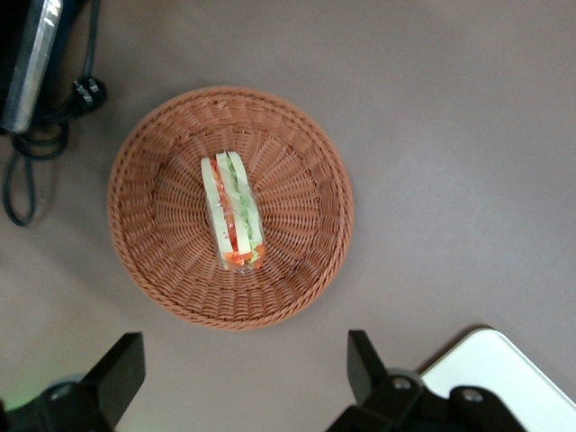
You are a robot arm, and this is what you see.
### Depth of point x=111, y=202 from the viewer in inches?
~16.1in

### From where this photo was taken, how far away is point x=229, y=216 in inches?
~14.4in

### Guess how far point x=476, y=315 is from the lens. Answer in inches.
~18.8in

### Compute the norm of the vector from point x=111, y=202 to point x=303, y=337. Answer in inches.
~12.2in

